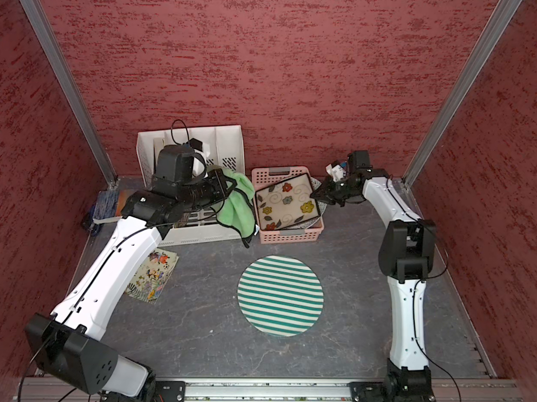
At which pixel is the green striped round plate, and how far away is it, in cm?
(279, 296), 92.4 cm
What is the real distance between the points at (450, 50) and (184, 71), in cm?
77.0
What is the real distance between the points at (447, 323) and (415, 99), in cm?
69.0
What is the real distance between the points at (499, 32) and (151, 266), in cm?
117.8
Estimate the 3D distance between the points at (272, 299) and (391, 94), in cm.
74.2
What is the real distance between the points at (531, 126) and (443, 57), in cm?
31.2
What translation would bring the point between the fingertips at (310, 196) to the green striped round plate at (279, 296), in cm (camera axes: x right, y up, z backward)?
-11.9, -30.0, 12.4
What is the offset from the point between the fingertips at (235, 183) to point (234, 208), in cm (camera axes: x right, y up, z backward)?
-0.3, -6.1, -2.3
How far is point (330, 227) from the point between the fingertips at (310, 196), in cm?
13.3
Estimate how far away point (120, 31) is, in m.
0.844
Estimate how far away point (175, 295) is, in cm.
92.7
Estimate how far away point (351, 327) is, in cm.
87.4
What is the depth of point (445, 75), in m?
0.940
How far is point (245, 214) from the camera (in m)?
0.778
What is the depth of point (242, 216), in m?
0.767
